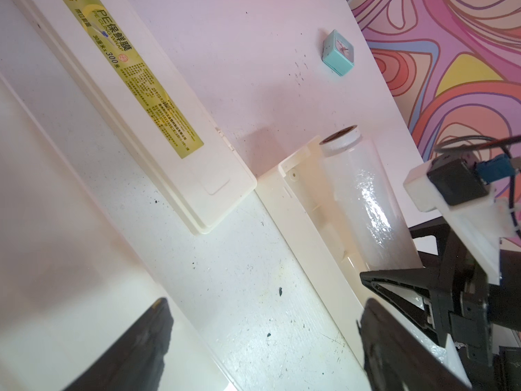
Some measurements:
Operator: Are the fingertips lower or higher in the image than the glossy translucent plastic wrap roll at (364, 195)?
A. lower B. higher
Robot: A. lower
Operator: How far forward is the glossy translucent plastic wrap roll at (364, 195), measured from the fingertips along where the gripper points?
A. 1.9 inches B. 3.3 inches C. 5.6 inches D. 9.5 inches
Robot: C. 5.6 inches
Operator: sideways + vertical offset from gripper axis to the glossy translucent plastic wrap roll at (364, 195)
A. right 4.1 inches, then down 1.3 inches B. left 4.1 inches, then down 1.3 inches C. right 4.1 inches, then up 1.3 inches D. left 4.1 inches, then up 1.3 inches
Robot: A. right 4.1 inches, then down 1.3 inches
